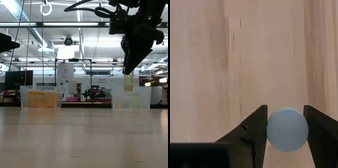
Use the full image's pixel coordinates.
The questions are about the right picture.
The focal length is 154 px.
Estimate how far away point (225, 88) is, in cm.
20.3
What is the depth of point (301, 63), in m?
0.226
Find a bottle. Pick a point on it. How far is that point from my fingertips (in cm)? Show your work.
Where the fingertips would meet: at (288, 111), depth ≈ 10.9 cm
Bottle: at (287, 129), depth ≈ 9.6 cm
Ahead = object depth - fingertip depth = 9.6 - 10.9 = -1.3 cm
Right of the fingertips ≈ -0.2 cm
Down from the fingertips ≈ 0.9 cm
Straight-line distance = sqrt(ahead^2 + right^2 + down^2) = sqrt((-1.3)^2 + (-0.2)^2 + 0.9^2) = 1.6 cm
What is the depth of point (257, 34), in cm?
21.3
